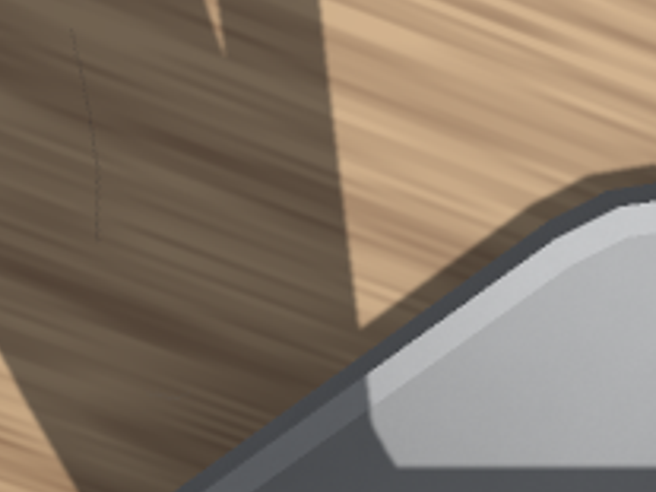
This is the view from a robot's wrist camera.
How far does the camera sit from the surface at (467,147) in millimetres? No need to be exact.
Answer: That's 168 mm.
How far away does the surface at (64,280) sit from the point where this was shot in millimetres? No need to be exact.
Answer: Close to 183 mm.
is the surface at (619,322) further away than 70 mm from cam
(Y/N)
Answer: Y
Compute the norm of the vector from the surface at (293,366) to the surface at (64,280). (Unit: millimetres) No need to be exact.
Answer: approx 40 mm
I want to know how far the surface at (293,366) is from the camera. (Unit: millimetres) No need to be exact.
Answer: About 180 mm from the camera.
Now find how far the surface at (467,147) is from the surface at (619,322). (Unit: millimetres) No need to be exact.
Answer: Looks like 37 mm.
